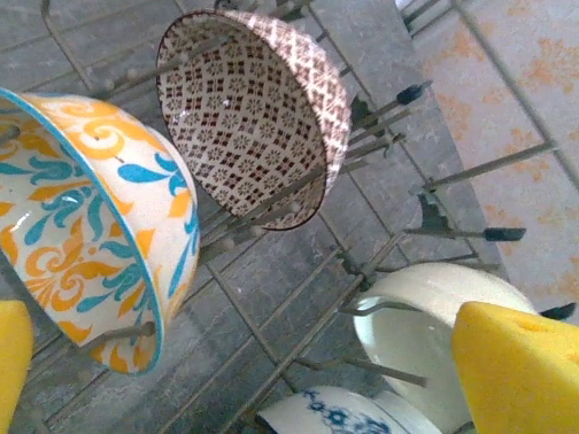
Prompt: Between the cream bowl near column 85, row 198 and the image centre, which has the smaller pixel x-coordinate, the object or the centre?
Response: The object.

Prompt: To turn away from the cream bowl near column 85, row 198, should the wrist camera pan left or right?
Response: Right.

